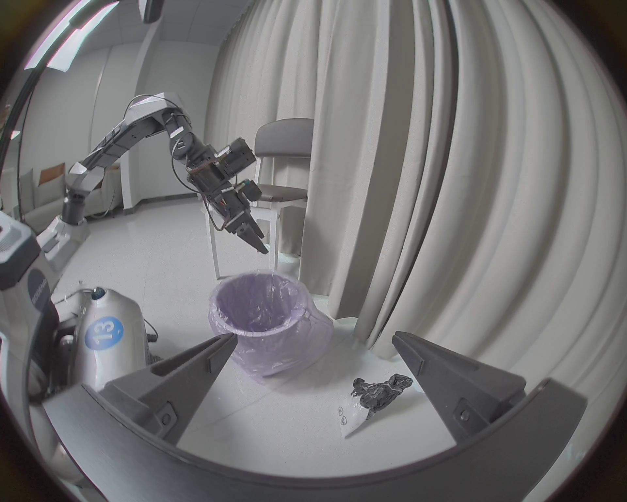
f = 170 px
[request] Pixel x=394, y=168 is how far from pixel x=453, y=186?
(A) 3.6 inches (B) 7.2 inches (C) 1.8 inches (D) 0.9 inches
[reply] B
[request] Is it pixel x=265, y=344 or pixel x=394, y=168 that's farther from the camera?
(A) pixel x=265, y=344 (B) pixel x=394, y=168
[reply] B
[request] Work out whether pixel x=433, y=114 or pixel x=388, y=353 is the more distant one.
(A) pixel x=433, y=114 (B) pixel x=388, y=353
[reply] B
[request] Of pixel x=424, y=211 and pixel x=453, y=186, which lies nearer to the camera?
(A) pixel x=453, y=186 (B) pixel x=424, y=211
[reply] A
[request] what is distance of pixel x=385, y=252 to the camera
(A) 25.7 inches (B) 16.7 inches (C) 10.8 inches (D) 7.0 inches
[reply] B
